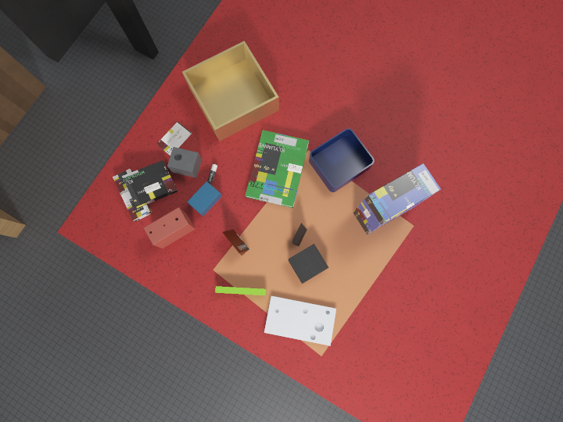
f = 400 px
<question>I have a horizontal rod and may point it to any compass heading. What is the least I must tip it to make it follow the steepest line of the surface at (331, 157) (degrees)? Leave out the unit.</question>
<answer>0</answer>
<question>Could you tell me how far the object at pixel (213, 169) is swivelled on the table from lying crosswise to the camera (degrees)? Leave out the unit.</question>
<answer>76</answer>
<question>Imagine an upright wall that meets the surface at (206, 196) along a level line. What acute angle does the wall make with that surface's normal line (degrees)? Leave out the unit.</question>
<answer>0</answer>
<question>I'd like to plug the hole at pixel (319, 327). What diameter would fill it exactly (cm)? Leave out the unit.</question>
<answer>2.3</answer>
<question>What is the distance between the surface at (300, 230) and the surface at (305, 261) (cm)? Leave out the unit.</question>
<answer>7.7</answer>
